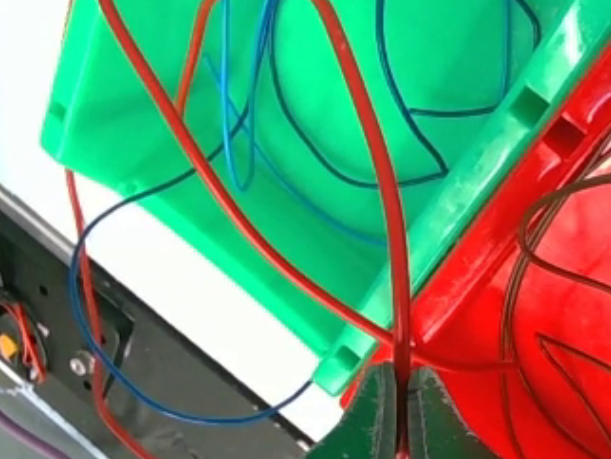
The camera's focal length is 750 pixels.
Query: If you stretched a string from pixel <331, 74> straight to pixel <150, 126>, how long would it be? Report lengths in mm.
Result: 64
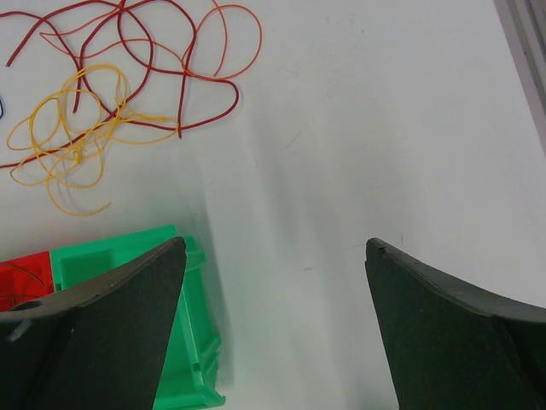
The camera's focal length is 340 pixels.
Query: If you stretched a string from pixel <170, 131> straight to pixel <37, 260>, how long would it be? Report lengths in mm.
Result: 186
